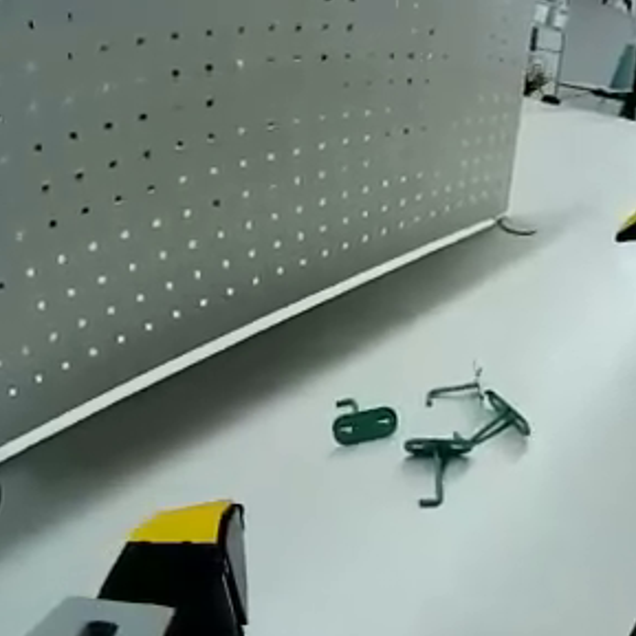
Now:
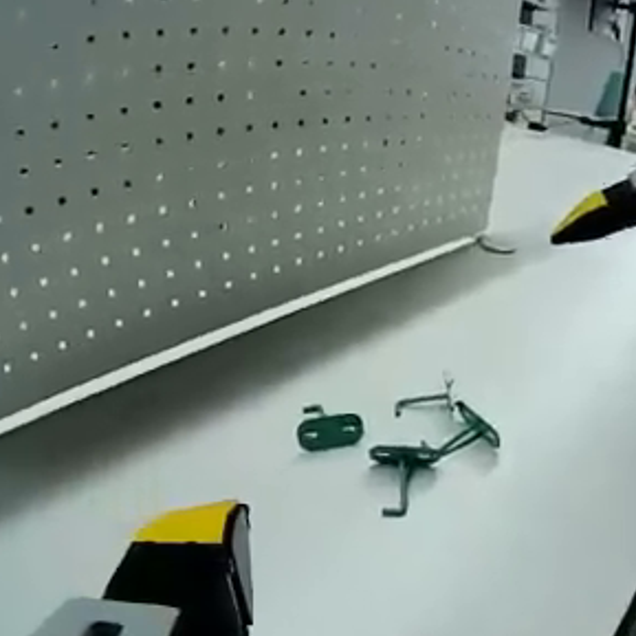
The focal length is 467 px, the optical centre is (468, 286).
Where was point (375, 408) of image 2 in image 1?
[408, 399]
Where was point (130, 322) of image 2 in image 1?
[160, 324]
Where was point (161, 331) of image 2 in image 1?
[191, 331]
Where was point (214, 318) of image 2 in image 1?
[243, 314]
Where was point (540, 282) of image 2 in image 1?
[562, 263]
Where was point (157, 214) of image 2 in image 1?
[182, 217]
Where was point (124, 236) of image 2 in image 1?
[150, 241]
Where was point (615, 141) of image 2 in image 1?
[629, 113]
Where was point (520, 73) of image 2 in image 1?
[533, 46]
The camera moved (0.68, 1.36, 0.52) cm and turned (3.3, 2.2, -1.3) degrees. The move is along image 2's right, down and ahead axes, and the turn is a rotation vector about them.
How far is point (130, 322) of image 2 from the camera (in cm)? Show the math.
In image 1: (160, 324)
Lens distortion: too large to triangulate
Depth ≈ 28.9 cm
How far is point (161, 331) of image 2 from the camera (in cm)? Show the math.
In image 1: (191, 331)
Lens distortion: too large to triangulate
Depth ≈ 31.5 cm
